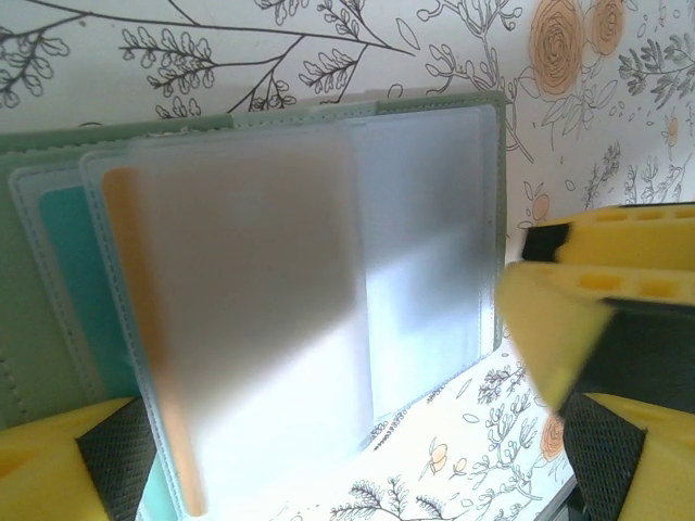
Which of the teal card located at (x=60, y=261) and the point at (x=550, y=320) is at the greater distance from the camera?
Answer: The point at (x=550, y=320) is more distant.
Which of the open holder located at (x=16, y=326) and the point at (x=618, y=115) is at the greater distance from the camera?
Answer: The point at (x=618, y=115) is more distant.
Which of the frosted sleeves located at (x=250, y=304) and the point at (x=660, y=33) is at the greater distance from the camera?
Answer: The point at (x=660, y=33) is more distant.
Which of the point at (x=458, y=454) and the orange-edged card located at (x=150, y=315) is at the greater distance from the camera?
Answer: The point at (x=458, y=454) is more distant.
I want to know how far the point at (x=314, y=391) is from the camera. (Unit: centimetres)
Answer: The point at (x=314, y=391) sits about 12.0 centimetres away.
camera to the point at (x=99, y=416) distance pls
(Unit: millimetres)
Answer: I'd estimate 81 millimetres.
